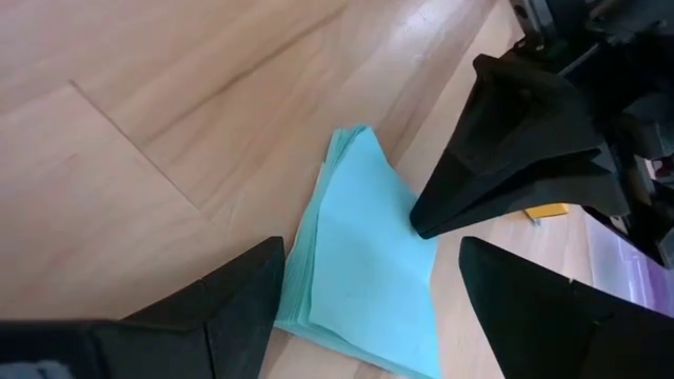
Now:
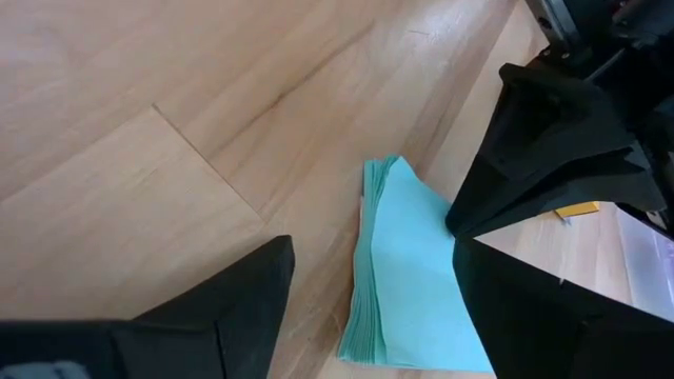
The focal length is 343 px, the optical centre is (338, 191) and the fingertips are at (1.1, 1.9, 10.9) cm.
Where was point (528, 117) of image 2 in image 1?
[499, 112]
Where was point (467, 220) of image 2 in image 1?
[432, 216]
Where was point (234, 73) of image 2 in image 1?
[179, 49]
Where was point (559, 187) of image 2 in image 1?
[526, 187]
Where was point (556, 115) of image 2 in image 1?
[527, 110]
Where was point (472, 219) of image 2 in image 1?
[437, 215]
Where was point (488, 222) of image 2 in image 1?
[453, 219]
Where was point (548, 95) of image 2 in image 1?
[520, 88]
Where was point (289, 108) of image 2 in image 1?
[242, 93]
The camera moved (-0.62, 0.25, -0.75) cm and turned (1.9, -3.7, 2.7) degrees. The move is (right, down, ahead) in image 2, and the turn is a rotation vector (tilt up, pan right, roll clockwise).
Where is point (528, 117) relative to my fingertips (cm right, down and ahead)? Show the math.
In image 1: (499, 112)
Lens distortion: small
With the camera's turn undone = (499, 112) rotated by (-1.9, 3.7, -2.7) degrees = (522, 113)
Parallax in x = 522 - 528 = -6 px, too small to triangulate
Estimated depth ≈ 14.6 cm
Right of the camera = (x - centre x) × depth / focal length = (528 - 338) × 14.6 / 343 = 8.1 cm
Down from the camera = (y - centre y) × depth / focal length = (117 - 191) × 14.6 / 343 = -3.1 cm
Offset = (right, down, depth) - fingertips = (8.1, -3.1, 14.6) - (1.1, 1.9, 10.9) = (7.0, -5.0, 3.7) cm
Would the fingertips close on that exact spot? no
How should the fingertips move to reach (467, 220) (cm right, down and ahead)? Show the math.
In image 1: (432, 216)
Lens distortion: small, but the point shifts too little to triangulate reliably
Estimated depth ≈ 13.7 cm
Right of the camera = (x - centre x) × depth / focal length = (467 - 338) × 13.7 / 343 = 5.2 cm
Down from the camera = (y - centre y) × depth / focal length = (220 - 191) × 13.7 / 343 = 1.2 cm
Offset = (right, down, depth) - fingertips = (5.2, 1.2, 13.7) - (1.1, 1.9, 10.9) = (4.1, -0.7, 2.8) cm
Would the fingertips close on that exact spot? no
